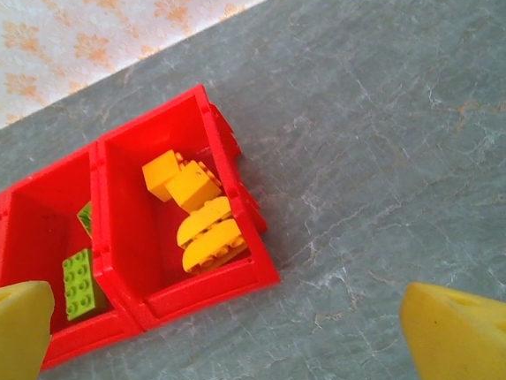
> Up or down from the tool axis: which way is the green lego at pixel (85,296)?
Down.
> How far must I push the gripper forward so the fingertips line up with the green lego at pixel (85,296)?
17.6 cm.
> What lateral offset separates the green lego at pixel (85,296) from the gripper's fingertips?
Left 13.7 cm.
